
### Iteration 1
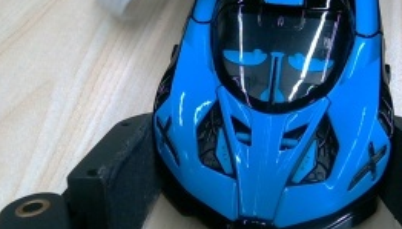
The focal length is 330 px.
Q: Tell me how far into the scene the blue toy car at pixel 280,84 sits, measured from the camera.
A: 3.4 inches.
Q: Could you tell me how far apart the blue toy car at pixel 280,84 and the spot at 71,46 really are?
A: 3.9 inches.
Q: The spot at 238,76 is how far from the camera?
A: 3.5 inches.

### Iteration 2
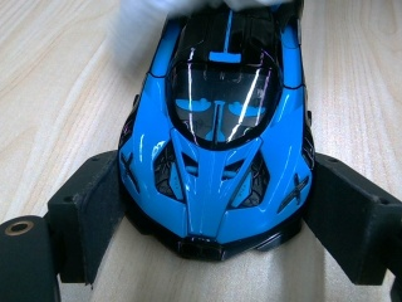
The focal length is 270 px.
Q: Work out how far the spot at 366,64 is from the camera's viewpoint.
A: 5.7 inches.
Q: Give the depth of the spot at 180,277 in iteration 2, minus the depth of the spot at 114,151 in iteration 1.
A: 0.9 inches.
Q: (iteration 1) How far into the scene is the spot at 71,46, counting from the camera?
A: 5.7 inches.
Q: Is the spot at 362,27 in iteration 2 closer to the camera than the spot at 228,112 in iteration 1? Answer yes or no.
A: No.
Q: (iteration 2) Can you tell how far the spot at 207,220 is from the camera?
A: 3.1 inches.
